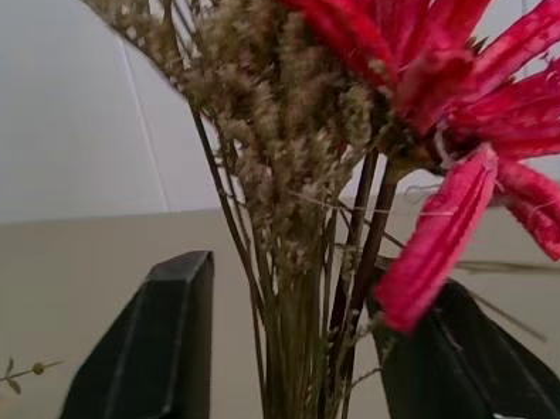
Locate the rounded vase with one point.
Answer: can't see any rounded vase
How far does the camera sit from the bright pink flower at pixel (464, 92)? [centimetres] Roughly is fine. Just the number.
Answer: 8
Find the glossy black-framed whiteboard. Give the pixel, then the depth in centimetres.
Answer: no glossy black-framed whiteboard visible
